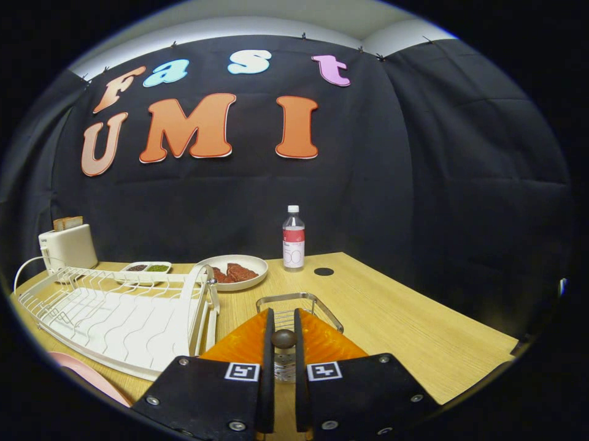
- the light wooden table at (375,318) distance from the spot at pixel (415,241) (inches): 24.1
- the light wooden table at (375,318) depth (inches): 10.7
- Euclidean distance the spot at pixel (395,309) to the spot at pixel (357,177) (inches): 21.8
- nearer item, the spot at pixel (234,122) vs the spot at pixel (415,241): spot at pixel (234,122)
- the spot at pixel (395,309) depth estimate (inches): 11.5
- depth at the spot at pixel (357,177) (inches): 28.0
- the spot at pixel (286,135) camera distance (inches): 25.1
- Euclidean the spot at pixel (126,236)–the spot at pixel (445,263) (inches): 48.4
